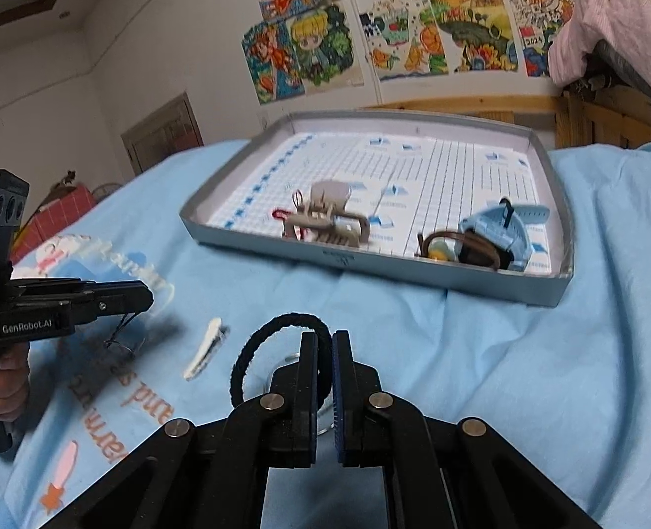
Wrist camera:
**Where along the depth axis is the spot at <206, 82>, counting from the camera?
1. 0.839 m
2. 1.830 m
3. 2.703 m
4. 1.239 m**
4.

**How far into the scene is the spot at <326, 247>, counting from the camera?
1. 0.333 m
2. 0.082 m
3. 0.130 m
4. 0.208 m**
4.

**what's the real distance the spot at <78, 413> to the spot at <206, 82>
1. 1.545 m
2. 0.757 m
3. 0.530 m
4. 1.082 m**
1.

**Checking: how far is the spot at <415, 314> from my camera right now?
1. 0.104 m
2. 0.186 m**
2.

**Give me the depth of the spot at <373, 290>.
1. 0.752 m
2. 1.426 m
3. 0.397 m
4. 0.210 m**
4.

